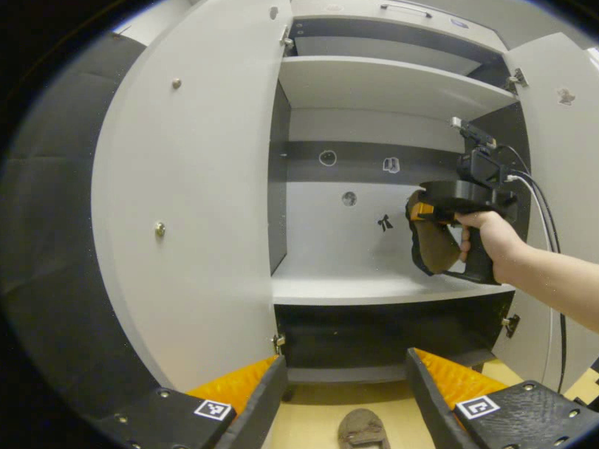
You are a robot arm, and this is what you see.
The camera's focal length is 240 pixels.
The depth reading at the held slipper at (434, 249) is 12.2 inches.
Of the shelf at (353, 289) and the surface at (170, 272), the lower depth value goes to the surface at (170, 272).
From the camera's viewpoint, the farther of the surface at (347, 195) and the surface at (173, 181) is the surface at (347, 195).
